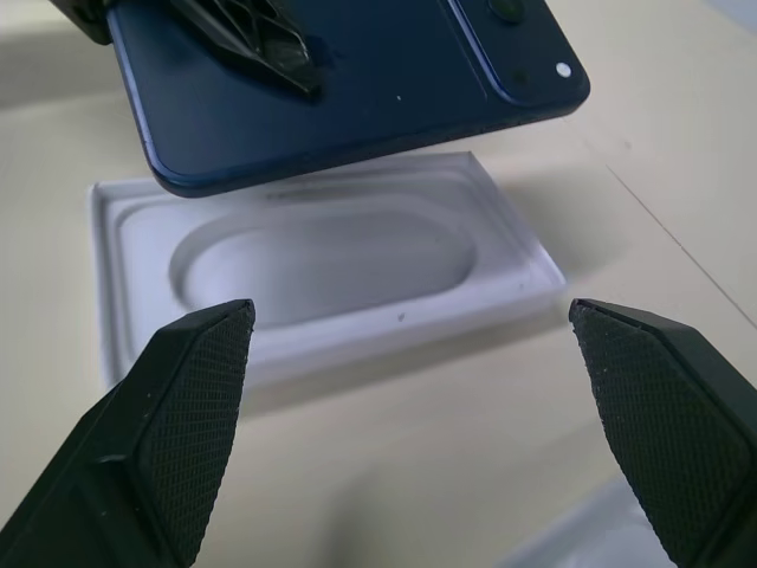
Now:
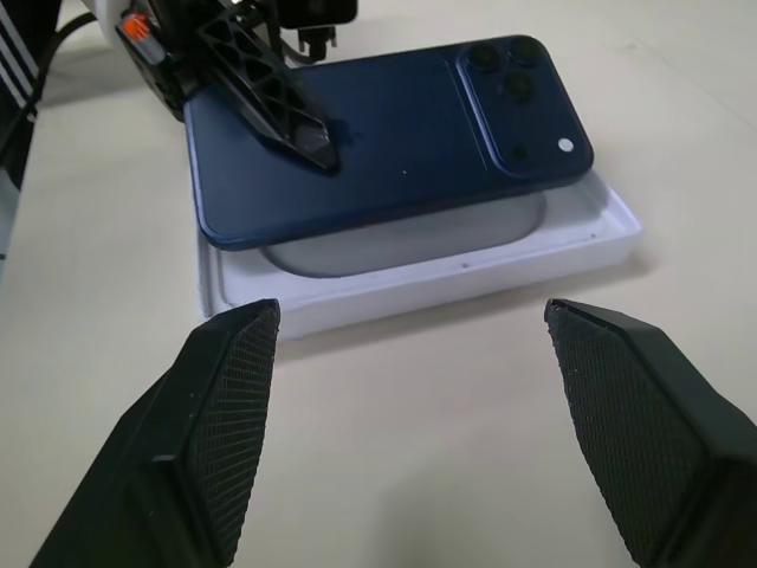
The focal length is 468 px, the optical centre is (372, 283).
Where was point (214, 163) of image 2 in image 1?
moved
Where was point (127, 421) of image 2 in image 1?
on the gripper
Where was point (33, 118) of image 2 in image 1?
out of view
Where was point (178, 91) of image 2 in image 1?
moved
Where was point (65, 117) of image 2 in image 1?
out of view
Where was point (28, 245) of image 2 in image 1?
out of view
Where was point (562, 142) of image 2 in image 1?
moved
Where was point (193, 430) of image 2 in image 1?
on the gripper
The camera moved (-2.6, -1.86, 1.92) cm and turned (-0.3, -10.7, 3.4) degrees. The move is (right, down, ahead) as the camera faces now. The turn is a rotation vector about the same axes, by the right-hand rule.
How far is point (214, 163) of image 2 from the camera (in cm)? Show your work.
Same point in image 1: it moved, so can't triangulate
Estimated depth: about 17.4 cm
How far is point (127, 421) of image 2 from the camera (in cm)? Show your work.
Same point in image 1: it moves with the camera, so can't triangulate
Estimated depth: about 6.1 cm
